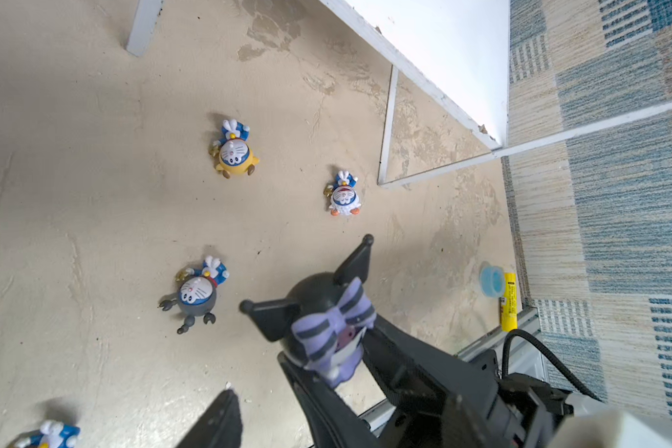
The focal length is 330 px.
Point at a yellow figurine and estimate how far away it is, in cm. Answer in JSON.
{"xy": [232, 155], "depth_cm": 28.1}
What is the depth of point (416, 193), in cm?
47.7
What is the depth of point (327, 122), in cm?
38.5
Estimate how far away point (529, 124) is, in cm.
68.5
